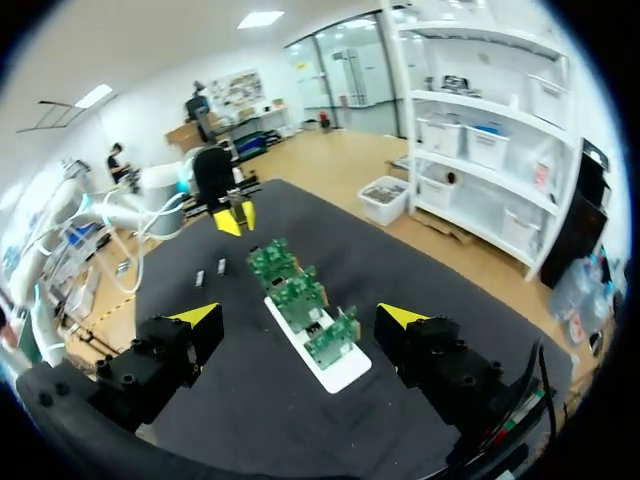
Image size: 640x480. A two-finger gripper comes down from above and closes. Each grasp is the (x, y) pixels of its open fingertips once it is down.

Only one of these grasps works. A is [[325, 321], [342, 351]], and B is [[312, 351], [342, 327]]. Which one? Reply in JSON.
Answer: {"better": "A", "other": "too_narrow"}

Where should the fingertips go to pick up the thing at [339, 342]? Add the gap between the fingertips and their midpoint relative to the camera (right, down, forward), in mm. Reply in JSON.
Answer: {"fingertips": [[299, 356], [366, 317]], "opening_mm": 84, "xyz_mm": [29, 112, 204]}

